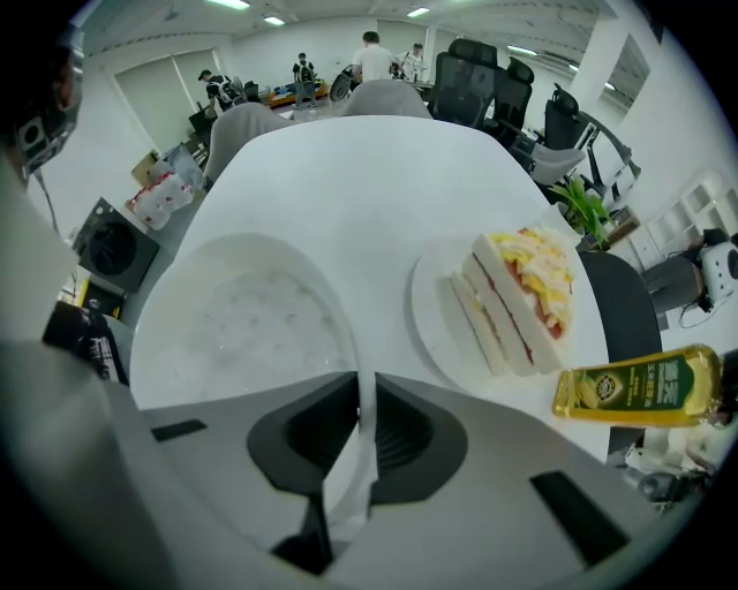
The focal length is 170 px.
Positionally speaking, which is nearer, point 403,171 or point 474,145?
point 403,171

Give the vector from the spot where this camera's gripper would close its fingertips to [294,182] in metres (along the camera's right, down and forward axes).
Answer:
(-0.093, -0.200, 0.100)

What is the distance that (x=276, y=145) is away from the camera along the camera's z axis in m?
0.26

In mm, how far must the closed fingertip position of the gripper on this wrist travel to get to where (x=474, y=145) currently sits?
450

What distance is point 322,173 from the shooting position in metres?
0.21

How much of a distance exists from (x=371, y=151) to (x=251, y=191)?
0.19 m

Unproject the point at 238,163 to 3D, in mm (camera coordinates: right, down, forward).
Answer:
(-251, -246, 245)

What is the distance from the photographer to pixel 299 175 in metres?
0.21

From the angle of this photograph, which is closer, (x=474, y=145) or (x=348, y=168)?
(x=348, y=168)

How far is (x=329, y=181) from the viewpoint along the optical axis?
20.5cm

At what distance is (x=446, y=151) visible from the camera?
0.25 m

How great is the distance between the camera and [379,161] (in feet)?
0.73

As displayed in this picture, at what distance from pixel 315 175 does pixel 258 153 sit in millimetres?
178

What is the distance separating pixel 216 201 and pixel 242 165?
98 millimetres

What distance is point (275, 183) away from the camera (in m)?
0.21

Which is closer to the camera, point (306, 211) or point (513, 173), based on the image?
point (306, 211)

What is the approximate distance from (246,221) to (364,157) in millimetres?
193

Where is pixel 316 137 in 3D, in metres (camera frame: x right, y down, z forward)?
(-0.097, -0.289, 0.260)

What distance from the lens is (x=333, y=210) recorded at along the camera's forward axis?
19.1cm

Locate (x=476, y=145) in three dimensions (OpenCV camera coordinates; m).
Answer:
(0.230, -0.304, 0.267)

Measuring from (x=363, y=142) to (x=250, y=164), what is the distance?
207 mm

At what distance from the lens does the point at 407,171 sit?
0.720ft

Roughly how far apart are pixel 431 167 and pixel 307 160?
0.635ft

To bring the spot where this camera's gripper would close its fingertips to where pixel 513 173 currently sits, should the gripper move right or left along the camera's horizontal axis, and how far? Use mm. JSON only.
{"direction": "right", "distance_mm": 304}
